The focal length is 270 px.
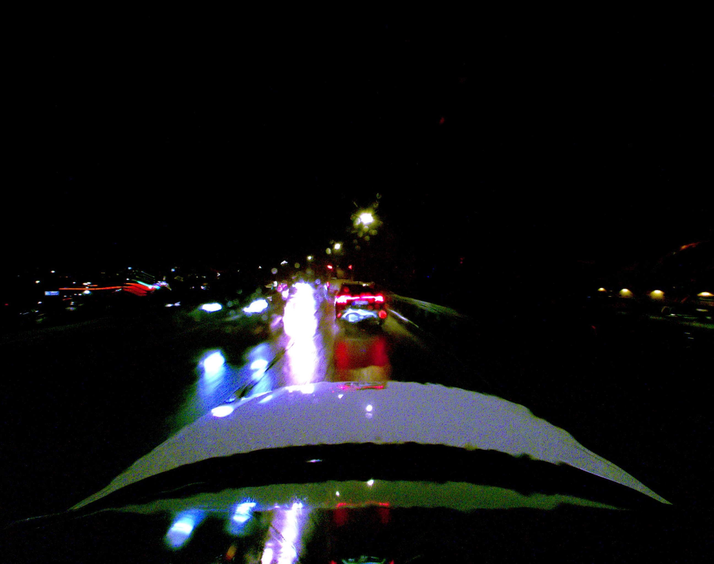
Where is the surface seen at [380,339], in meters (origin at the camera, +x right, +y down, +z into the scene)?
(0.50, 1.60, 7.36)

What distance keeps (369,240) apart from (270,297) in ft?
101

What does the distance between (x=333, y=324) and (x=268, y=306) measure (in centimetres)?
261

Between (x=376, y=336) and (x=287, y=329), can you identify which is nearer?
(x=376, y=336)

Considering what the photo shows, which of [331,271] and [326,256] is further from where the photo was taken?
[326,256]

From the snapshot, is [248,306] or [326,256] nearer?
[248,306]

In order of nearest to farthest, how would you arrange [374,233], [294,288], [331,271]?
[294,288]
[331,271]
[374,233]

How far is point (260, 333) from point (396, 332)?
4.33 meters

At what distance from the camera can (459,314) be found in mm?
6749

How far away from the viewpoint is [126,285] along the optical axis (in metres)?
24.4

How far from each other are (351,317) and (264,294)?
3.29 meters

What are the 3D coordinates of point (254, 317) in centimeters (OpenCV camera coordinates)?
(-352, 119, 877)

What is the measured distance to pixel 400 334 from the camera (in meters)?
7.30

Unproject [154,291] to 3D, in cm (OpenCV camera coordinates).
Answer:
(-947, 51, 1221)

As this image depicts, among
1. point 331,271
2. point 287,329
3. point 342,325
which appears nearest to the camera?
point 342,325

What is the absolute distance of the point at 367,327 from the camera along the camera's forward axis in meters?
8.63

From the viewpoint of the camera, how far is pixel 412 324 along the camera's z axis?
9.33 metres

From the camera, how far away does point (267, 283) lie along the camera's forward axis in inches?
413

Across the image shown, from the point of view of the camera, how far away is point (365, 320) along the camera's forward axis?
8299 millimetres

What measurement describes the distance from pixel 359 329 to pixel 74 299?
30.1 ft

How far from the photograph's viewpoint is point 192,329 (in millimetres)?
8910

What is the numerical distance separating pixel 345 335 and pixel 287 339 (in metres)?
1.66

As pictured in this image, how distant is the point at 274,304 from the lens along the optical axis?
30.7ft
